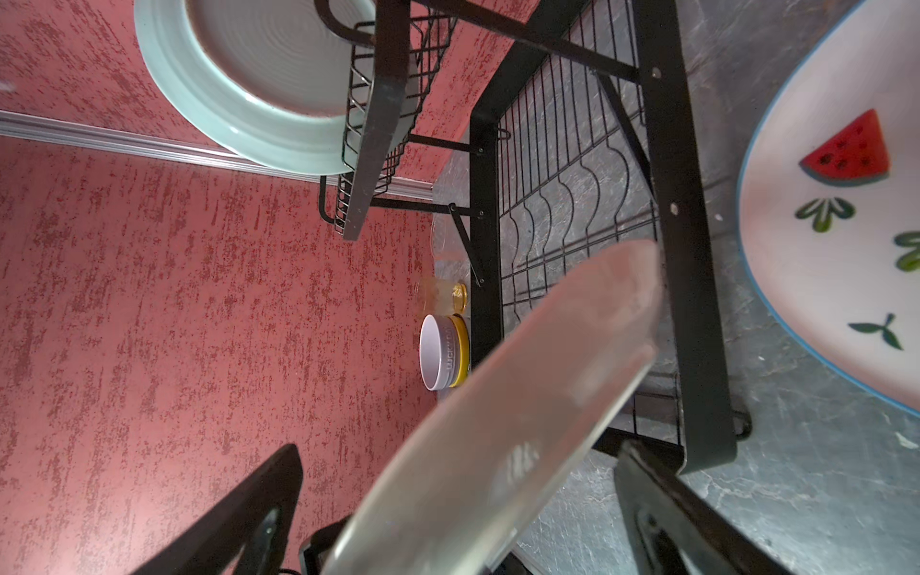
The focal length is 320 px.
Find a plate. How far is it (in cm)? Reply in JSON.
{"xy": [829, 240], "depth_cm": 17.1}
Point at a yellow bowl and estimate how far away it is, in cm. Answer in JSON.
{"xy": [455, 318], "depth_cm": 53.1}
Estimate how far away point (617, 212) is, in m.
0.292
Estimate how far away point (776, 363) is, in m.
0.201
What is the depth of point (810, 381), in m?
0.186
